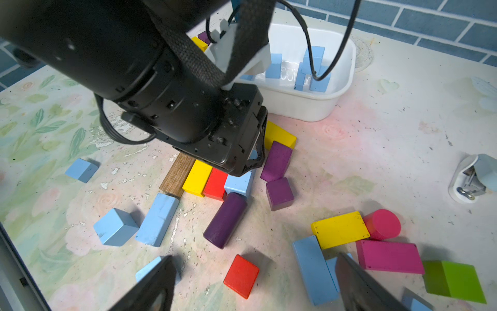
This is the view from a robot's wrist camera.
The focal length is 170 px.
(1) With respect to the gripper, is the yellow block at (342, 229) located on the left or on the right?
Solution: right
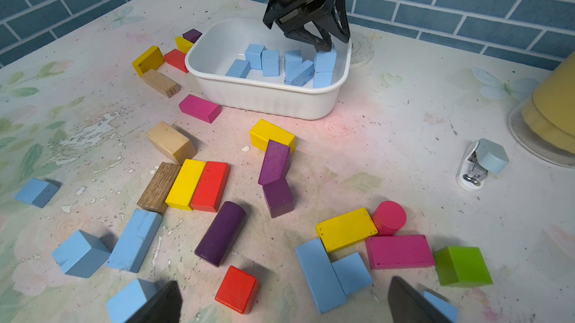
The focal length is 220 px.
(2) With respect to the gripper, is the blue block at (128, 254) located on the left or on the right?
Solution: left
